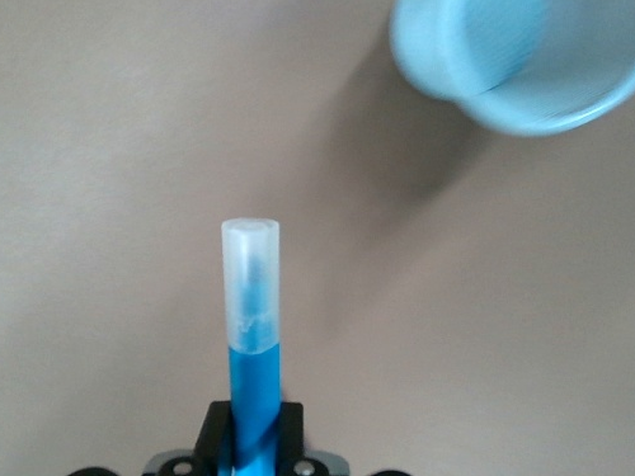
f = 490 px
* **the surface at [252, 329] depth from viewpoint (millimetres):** 142
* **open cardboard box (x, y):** can't see any open cardboard box
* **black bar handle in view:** no
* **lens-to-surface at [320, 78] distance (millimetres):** 281
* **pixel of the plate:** not in this picture
